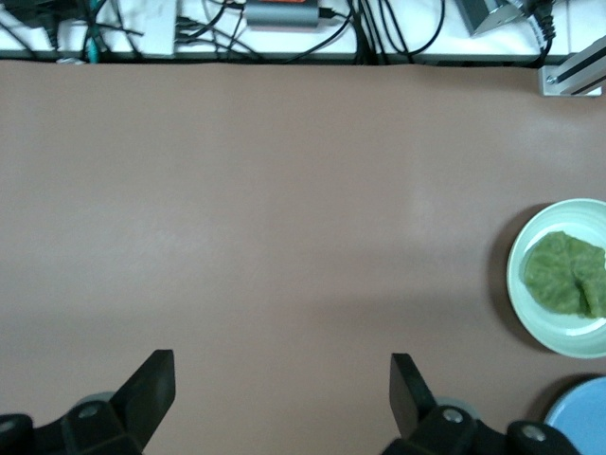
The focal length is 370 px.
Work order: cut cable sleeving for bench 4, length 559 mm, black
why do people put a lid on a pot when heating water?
A lid traps heat and steam, so the water boils faster.
How far into the scene is the point at (24,233), counting from the camera? Round it.
The point at (24,233) appears at a camera distance of 44cm.
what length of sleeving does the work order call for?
The work order calls for 559 mm of sleeving.
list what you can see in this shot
Two black gripper parts, a pale dish with a leafy green item, part of a blue round object, a tan work surface, and cables and electronics along the top.
how far away is the point at (467,302) from the camera in this shot
Round it.
The point at (467,302) is at a depth of 47cm.
How far does the camera sit from the lettuce at (566,273)? Round it.
The lettuce at (566,273) lies at roughly 47cm from the camera.
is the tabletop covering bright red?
No, it's beige-brown.
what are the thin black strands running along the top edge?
Cables.
